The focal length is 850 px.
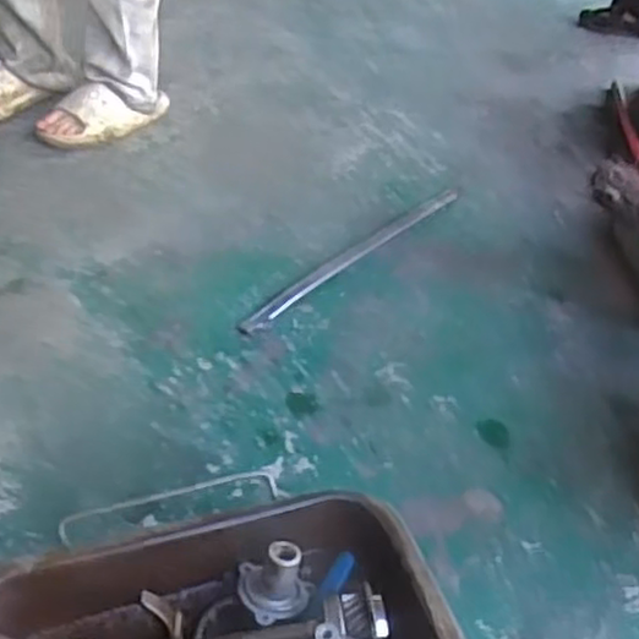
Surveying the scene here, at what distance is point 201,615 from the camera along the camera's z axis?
848 mm

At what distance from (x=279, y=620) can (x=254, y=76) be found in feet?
4.296

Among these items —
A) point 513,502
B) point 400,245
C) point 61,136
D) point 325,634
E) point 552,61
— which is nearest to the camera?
point 325,634

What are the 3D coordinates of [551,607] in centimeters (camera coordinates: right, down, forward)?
(25.7, 31.9, 93.4)

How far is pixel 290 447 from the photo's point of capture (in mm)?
1075

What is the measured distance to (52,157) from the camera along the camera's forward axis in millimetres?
1557

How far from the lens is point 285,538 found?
2.865ft

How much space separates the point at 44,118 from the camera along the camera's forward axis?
158.1cm

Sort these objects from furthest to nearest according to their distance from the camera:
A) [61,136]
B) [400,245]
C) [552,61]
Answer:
[552,61]
[61,136]
[400,245]

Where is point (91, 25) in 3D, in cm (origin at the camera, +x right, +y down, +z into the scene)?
(-42.2, -54.5, 159.5)

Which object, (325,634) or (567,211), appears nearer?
(325,634)

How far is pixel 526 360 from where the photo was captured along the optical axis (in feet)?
3.973

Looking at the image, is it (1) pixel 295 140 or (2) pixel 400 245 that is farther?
(1) pixel 295 140

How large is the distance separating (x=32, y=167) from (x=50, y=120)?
10.4cm

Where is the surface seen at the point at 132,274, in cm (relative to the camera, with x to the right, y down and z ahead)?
(-28.4, -6.8, 130.5)

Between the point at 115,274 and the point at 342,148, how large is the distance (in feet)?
1.811

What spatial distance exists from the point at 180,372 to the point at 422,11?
59.01 inches

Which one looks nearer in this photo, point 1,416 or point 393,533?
point 393,533

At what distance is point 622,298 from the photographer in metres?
1.304

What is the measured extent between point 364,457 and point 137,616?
14.11 inches

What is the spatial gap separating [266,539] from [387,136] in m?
1.034

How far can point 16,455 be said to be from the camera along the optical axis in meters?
1.031

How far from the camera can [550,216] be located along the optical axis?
1.493 meters
